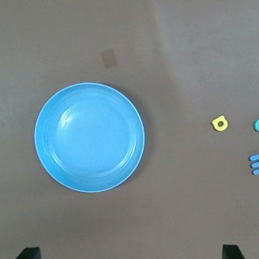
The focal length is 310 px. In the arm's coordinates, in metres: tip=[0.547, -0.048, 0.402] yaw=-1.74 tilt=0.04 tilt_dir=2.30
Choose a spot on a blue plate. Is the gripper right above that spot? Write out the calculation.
Blue plate: at (88, 138)
Where the gripper would land: (152, 144)
Error right in the image ≈ -0.117 m
Error up in the image ≈ 0.013 m
Image right, in the arm's axes = (cos(yaw), sin(yaw)) = (cos(-1.74), sin(-1.74)) = (-0.168, -0.986)
Image up, in the arm's axes = (-sin(yaw), cos(yaw)) = (0.986, -0.168)
Move = error right × image right + error up × image up = -0.117 × (-0.168, -0.986) + 0.013 × (0.986, -0.168) = (0.032, 0.113) m
Target = tip + move = (0.547, -0.048) + (0.032, 0.113) = (0.579, 0.065) m
Distance to move = √(0.032² + 0.113²) = 0.117 m
Lined up (within 0.02 m)? 0.117 ≥ 0.02, so no
